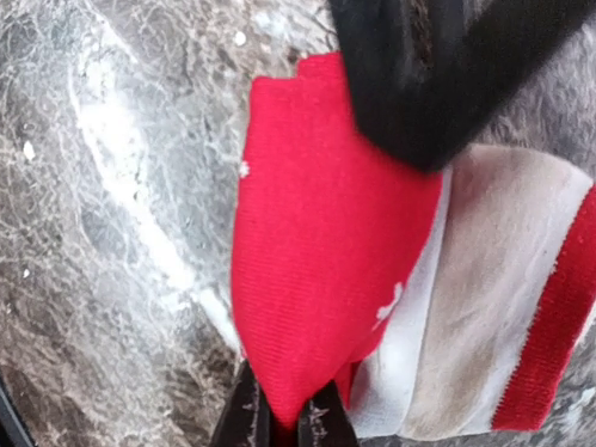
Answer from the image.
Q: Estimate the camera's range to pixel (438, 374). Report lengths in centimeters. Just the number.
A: 9
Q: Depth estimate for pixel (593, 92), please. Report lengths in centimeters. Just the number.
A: 10
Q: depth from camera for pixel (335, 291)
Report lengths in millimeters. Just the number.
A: 67
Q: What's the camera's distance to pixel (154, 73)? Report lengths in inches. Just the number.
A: 4
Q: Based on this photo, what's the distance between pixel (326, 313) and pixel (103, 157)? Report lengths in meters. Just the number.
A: 0.07
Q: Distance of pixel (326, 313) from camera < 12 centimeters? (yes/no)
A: Yes
